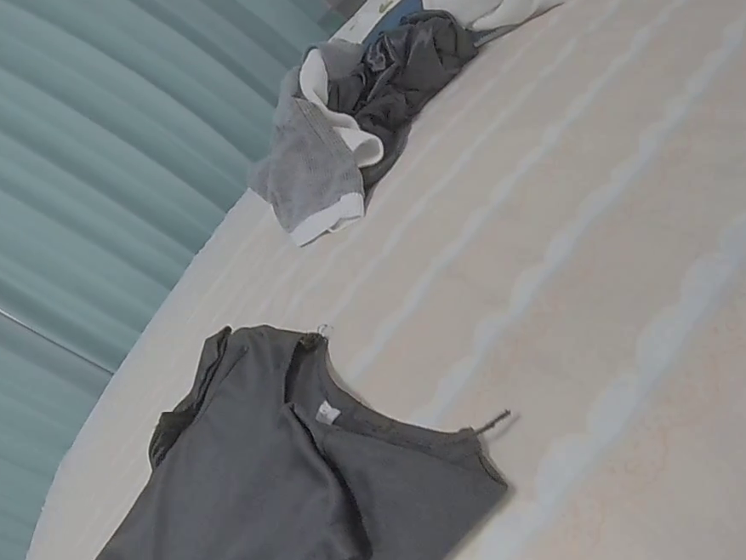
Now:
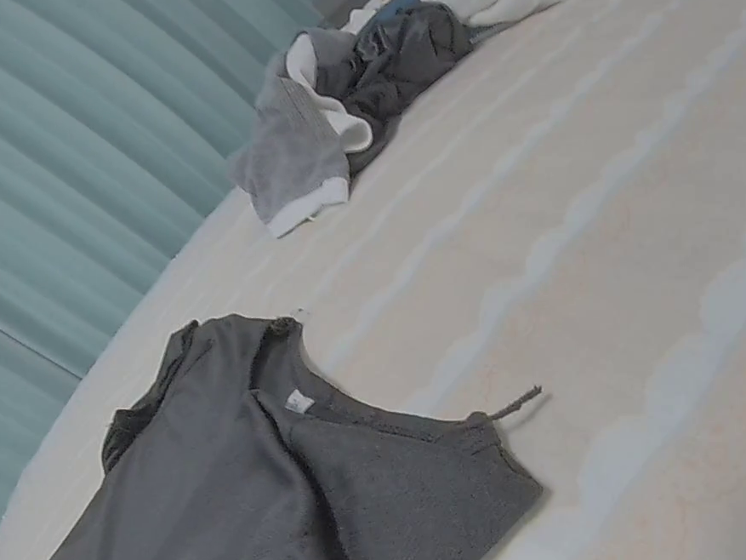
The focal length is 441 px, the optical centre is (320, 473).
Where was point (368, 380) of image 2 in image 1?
[384, 393]
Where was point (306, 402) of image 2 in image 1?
[333, 413]
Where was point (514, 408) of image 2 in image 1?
[491, 425]
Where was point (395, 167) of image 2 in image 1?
[405, 184]
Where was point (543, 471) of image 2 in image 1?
[511, 473]
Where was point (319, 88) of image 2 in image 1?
[332, 104]
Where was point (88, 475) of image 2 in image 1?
[135, 469]
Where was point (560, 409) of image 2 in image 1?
[526, 426]
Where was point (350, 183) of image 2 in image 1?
[364, 197]
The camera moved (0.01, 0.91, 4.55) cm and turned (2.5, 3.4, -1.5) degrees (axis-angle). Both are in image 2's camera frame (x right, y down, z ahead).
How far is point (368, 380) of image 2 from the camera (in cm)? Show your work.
Match in image 1: (384, 393)
Lens distortion: small
Without the rotation = (384, 393) rotated by (-2.5, -3.4, 1.5) degrees = (359, 415)
Shift in y = 415 - 380 = 35 px
Pixels from centre = 415 - 473 = -58 px
Depth = (focal length * move down - pixels from centre * move ahead) / shift = (441 * 0.91 - (-58) * 4.55) / 35 = (401.31 - (-263.9)) / 35 = 665.21 / 35 = 19.0 cm
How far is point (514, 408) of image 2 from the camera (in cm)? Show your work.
Match in image 1: (491, 425)
Lens distortion: too large to triangulate
Estimated depth ≈ 12.4 cm
